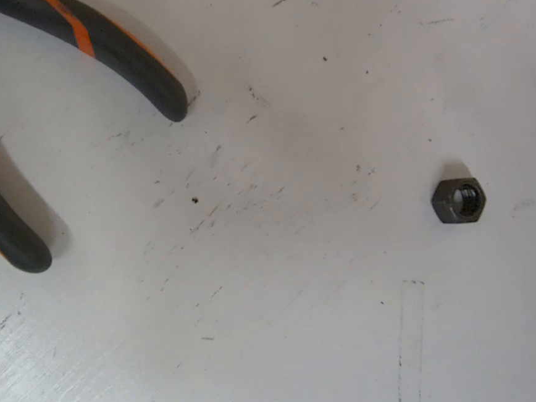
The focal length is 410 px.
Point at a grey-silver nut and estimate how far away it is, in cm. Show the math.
Pixel: (460, 199)
Opposite edges: (431, 200), (485, 200)
Apparent size = 485 − 431 = 54 px
Actual size ≈ 2.5 cm
Depth = focal length × actual size / apparent size = 410 × 2.5 / 54 = 19.0 cm
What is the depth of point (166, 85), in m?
0.169
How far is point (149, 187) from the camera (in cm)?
18.3
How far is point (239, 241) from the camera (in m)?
0.191
